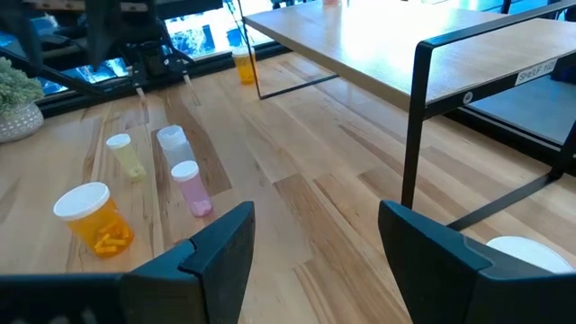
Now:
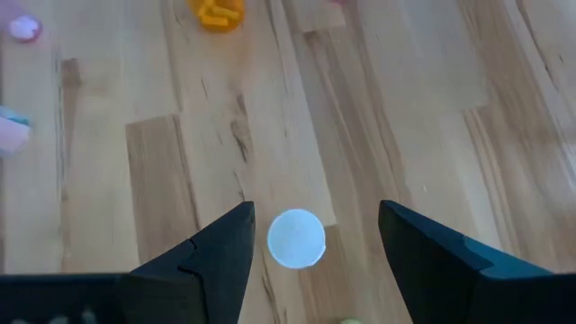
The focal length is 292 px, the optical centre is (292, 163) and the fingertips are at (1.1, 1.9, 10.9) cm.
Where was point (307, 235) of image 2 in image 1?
out of view
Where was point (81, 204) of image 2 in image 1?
out of view
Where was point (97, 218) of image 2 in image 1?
out of view
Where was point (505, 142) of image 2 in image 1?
[330, 282]
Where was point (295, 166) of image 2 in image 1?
out of view
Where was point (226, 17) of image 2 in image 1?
[114, 245]
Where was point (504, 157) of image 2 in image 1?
[331, 293]
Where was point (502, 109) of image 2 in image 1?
[323, 258]
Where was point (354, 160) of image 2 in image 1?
out of view
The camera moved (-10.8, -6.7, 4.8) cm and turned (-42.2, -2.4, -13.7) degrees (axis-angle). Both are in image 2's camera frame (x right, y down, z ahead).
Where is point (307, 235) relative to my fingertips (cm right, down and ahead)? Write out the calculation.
Match in image 1: out of view, so can't triangulate
Estimated depth ≈ 13.6 cm
Right of the camera = (x - centre x) * depth / focal length = (307 - 292) * 13.6 / 292 = 0.7 cm
Down from the camera = (y - centre y) * depth / focal length = (235 - 163) * 13.6 / 292 = 3.4 cm
Offset = (right, down, depth) - fingertips = (0.7, 3.4, 13.6) - (1.1, 1.9, 10.9) = (-0.4, 1.5, 2.7) cm
Between the fingers? no
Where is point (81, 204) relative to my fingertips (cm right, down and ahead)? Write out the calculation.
Match in image 1: out of view, so can't triangulate
Estimated depth ≈ 19.8 cm
Right of the camera ≈ -14.6 cm
Down from the camera ≈ 2.8 cm
Offset = (right, down, depth) - fingertips = (-14.6, 2.8, 19.8) - (1.1, 1.9, 10.9) = (-15.7, 0.9, 8.9) cm
Between the fingers? no
